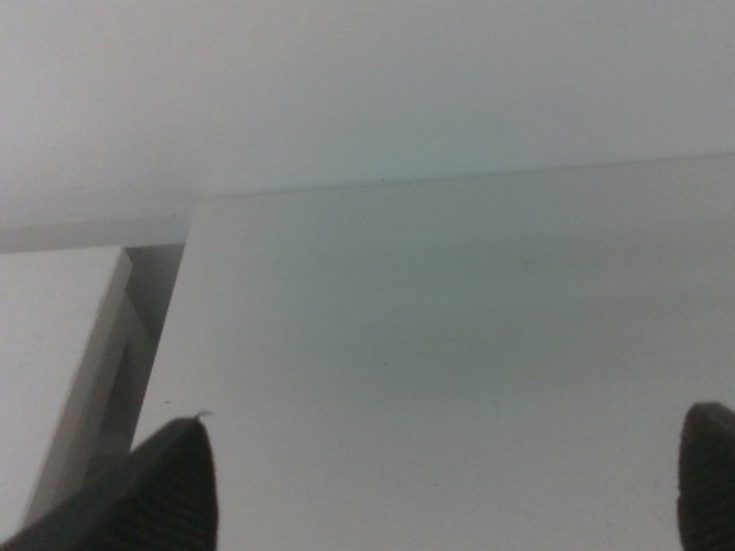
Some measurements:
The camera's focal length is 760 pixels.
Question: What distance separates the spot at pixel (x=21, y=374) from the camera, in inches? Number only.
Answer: 22.9

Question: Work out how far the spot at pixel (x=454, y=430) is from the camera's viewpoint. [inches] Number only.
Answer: 19.6

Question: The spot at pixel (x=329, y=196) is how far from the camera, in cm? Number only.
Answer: 68.0

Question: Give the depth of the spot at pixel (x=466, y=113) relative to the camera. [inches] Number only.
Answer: 25.0

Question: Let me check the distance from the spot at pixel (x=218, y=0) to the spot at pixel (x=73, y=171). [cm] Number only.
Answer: 21.7

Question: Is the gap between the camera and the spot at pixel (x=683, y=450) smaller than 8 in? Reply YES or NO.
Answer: YES

